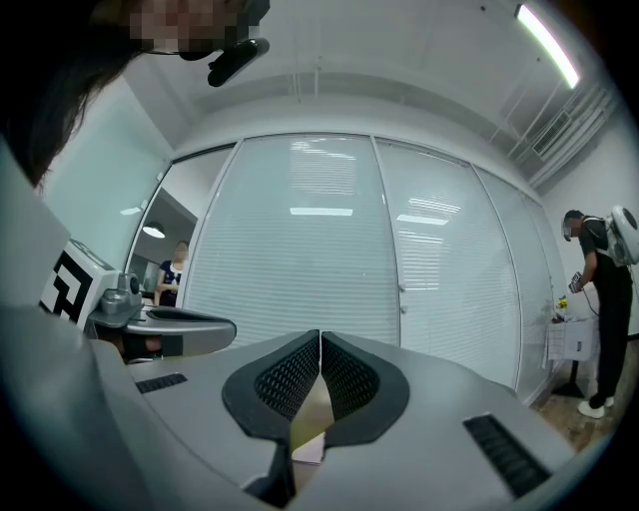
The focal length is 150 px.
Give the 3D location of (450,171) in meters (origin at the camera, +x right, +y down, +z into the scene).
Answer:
(1.085, -0.700, 0.923)

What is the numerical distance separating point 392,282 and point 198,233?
107.5 cm

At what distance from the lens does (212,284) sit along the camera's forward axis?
0.658m

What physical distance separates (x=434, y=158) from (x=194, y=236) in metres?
1.876

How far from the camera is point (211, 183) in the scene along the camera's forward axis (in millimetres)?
1119

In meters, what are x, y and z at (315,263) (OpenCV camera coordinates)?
(-0.025, 0.041, 0.683)

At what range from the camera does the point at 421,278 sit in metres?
0.639

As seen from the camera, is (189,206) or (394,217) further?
(189,206)

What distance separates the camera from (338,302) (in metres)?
0.624

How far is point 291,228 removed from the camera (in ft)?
2.447

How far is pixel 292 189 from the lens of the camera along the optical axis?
82.9cm

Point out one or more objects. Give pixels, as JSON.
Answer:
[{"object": "person", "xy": [603, 298]}]

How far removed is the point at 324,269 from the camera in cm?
67.3

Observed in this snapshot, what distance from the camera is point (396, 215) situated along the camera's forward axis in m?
0.762

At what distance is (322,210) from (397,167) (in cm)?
66.6

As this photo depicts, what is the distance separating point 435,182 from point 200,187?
1.978 metres

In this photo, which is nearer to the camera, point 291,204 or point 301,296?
point 301,296

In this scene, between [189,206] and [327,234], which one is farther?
[189,206]
